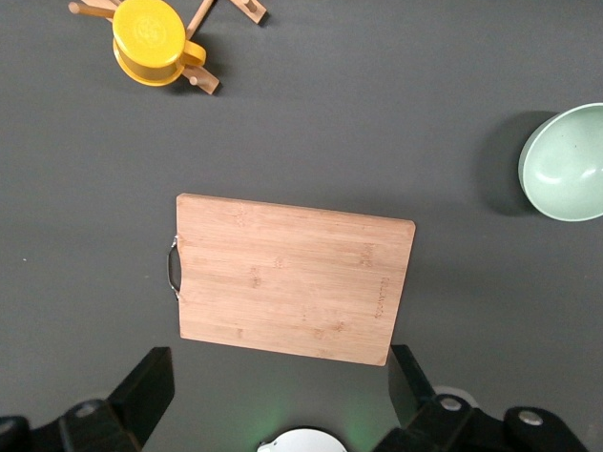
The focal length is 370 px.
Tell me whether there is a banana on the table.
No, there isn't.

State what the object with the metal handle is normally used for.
Cutting food on

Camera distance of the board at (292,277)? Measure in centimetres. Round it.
54cm.

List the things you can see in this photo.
A wooden cutting board, a yellow mug on a wooden rack, a pale green bowl, a partly visible white object and black gripper parts on a grey surface.

